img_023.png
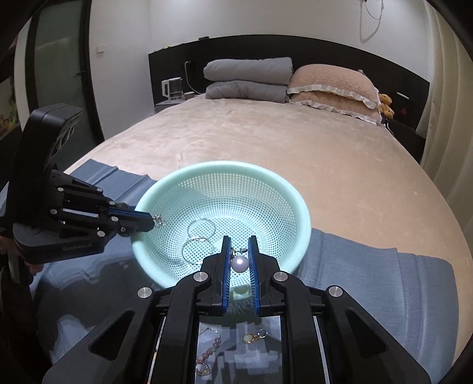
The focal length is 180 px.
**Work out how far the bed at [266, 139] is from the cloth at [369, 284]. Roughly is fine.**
47 centimetres

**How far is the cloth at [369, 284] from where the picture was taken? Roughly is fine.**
18 centimetres

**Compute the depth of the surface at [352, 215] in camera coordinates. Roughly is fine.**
28 centimetres

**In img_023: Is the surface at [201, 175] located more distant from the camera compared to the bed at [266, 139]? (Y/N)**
N

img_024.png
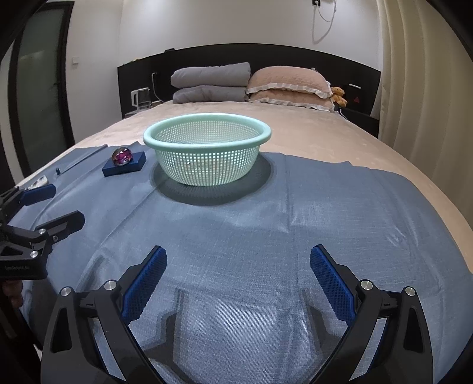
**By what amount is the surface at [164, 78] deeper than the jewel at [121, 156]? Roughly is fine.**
123 centimetres

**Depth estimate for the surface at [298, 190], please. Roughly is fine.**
26 centimetres

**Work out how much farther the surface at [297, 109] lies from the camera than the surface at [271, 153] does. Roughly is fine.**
65 centimetres

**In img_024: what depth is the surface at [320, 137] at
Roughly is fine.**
49 centimetres

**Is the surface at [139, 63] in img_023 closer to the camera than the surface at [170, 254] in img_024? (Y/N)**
N

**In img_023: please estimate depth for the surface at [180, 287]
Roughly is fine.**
7 centimetres

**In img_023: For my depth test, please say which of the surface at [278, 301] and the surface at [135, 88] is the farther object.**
the surface at [135, 88]

